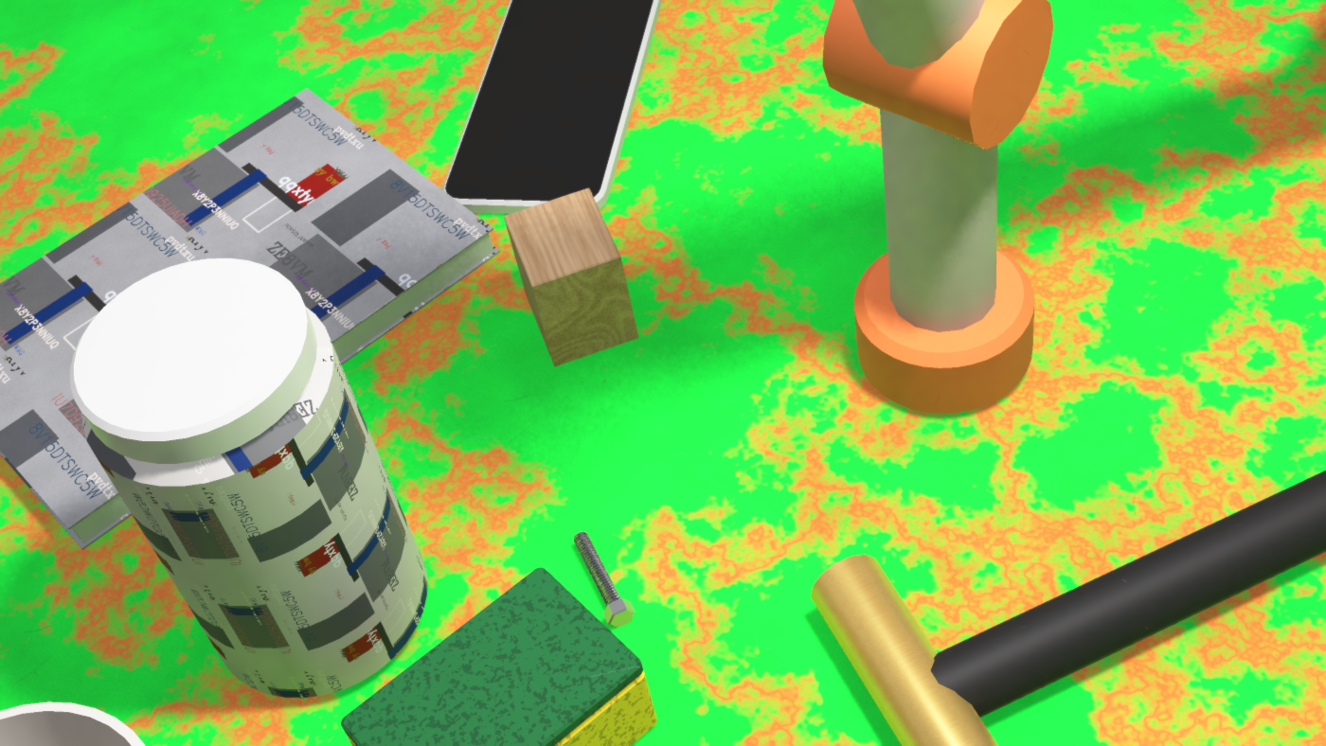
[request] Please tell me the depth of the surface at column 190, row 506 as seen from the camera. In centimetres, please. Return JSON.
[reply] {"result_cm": 54.1}
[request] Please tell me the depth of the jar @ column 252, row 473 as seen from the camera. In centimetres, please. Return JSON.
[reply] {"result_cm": 53.6}
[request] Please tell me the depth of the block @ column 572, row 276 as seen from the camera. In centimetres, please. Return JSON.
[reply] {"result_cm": 68.8}
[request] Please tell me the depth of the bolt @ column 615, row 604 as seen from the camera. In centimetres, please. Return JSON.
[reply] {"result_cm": 63.1}
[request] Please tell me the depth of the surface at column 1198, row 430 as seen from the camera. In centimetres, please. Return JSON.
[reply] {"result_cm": 65.8}
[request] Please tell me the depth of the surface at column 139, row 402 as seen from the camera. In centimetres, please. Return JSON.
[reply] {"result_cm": 53.0}
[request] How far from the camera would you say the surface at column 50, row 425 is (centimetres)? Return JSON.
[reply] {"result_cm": 71.9}
